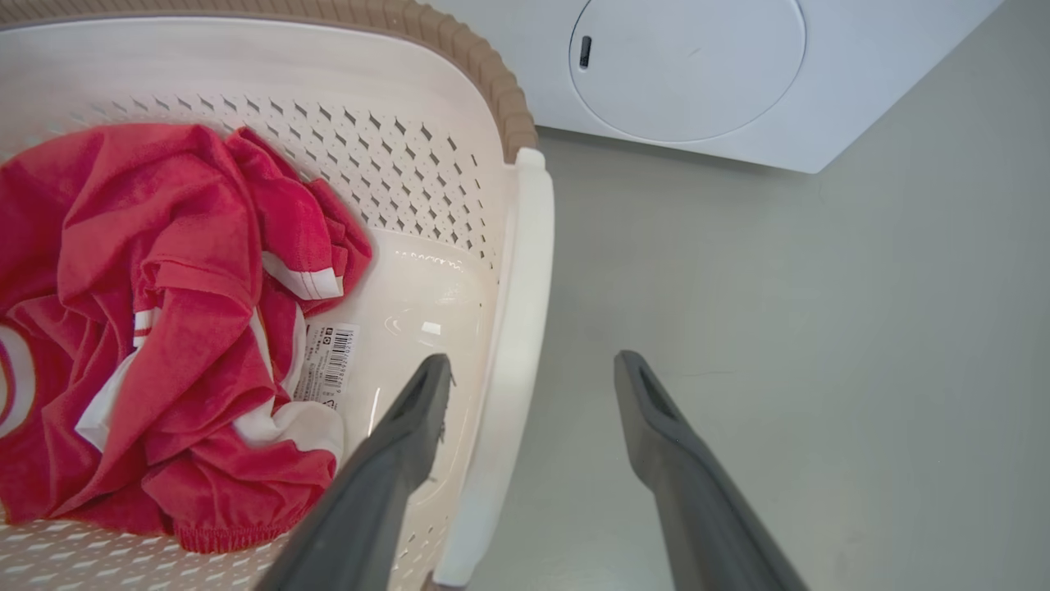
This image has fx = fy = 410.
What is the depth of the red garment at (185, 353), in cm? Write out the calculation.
Actual span ≈ 18.6 cm
Edge pixels: (185, 126), (185, 547)
Span in pixels = 547 − 126 = 421 px
Distance = focal length × actual span / span in pixels = 410 × 18.6 / 421 = 18.1 cm
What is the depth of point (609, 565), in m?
0.205
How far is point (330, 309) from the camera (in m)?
0.236
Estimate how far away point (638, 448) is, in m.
0.086
